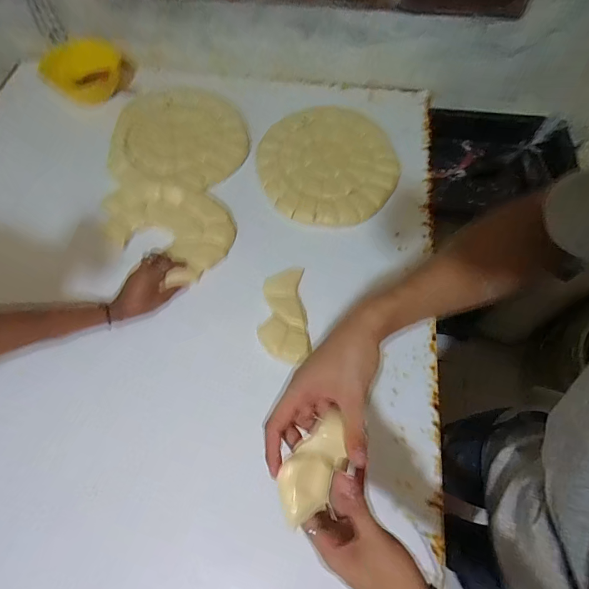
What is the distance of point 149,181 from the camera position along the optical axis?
0.766m

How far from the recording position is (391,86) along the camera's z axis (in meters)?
0.893

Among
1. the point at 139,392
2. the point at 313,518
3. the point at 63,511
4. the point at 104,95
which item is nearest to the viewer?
the point at 313,518

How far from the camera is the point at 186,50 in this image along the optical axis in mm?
941

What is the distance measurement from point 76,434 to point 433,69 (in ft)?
3.453

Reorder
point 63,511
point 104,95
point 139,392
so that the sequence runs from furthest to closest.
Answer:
1. point 104,95
2. point 139,392
3. point 63,511

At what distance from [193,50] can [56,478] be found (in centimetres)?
94.8

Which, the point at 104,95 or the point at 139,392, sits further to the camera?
the point at 104,95

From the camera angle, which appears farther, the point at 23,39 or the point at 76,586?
the point at 23,39

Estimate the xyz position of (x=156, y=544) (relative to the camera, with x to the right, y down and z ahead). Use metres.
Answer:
(-0.213, 0.387, 0.576)

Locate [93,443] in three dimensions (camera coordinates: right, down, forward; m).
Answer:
(-0.339, 0.252, 0.640)

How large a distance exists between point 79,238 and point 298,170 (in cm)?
46.5

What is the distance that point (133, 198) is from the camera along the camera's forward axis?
74.7cm

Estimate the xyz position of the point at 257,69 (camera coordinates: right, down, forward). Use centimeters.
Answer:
(-8.7, -53.7, 92.7)

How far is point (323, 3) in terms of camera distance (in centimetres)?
75.3

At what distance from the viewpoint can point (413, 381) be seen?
0.580m

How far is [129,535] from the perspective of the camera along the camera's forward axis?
22.50 inches

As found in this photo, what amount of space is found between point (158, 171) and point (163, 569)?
69.8cm

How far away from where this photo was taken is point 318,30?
2.643ft

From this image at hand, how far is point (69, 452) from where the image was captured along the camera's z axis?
0.620 meters

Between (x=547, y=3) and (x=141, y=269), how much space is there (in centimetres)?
87.4

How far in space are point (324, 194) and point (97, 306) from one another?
0.439 m

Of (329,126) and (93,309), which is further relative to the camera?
(329,126)
